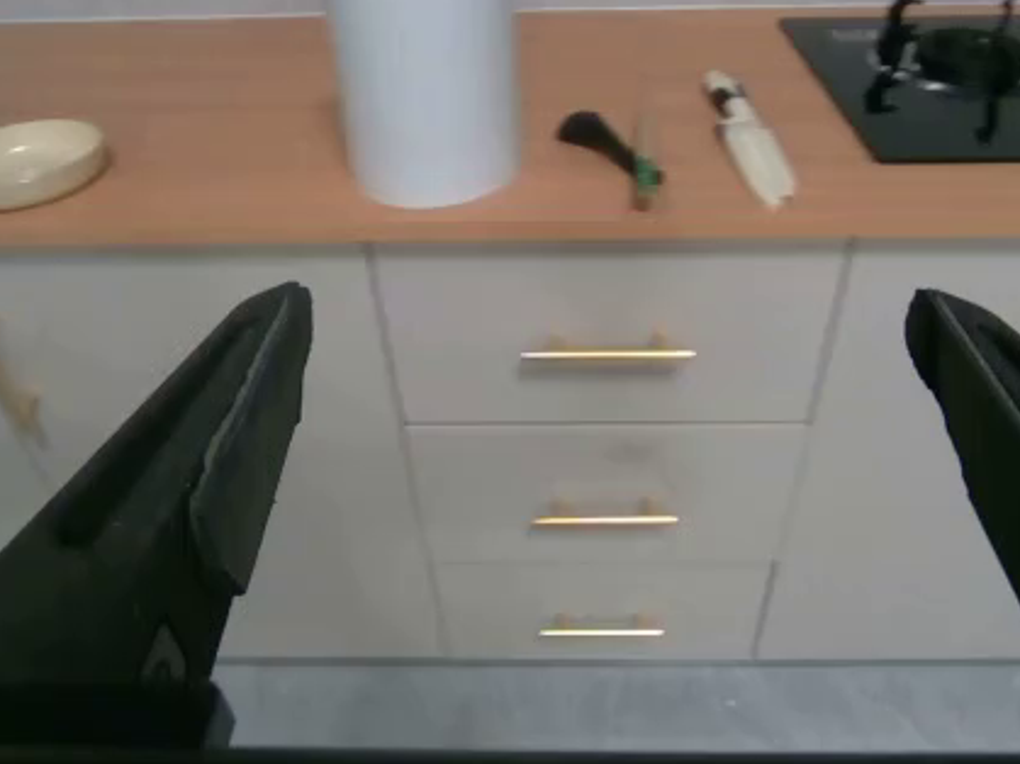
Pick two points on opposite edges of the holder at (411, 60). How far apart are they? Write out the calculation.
Real size: about 12.8 cm
Opposite edges: (336, 69), (515, 49)
Apparent size = sqrt((515 - 336)^2 + (69 - 49)^2) = 180 px
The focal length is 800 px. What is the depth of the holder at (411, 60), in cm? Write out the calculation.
Depth = focal length * real size / apparent size = 800 * 12.8 / 180 = 56.9 cm
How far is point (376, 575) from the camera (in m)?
0.877
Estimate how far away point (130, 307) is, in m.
0.654
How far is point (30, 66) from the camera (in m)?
0.902
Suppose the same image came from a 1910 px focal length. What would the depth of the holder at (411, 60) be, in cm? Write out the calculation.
Depth = focal length * real size / apparent size = 1910 * 12.8 / 180 = 135.8 cm
